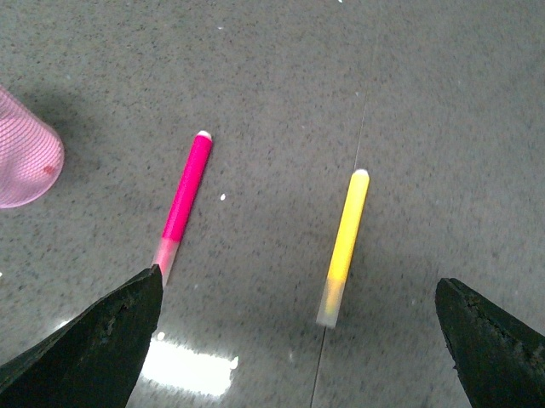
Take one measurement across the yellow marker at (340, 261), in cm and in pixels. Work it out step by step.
Actual size ≈ 13.2 cm
Edge pixels: (325, 325), (363, 169)
Apparent size = √((363 − 325)² + (325 − 169)²) = 161 px
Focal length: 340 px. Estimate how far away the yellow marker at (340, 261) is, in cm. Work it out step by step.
Depth = focal length × actual size ÷ apparent size = 340 × 13.2 ÷ 161 = 27.9 cm
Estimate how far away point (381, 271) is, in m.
0.278
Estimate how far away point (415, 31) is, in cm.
35.3
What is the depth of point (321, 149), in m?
0.304
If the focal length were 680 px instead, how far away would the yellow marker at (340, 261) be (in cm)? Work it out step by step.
Depth = focal length × actual size ÷ apparent size = 680 × 13.2 ÷ 161 = 55.8 cm
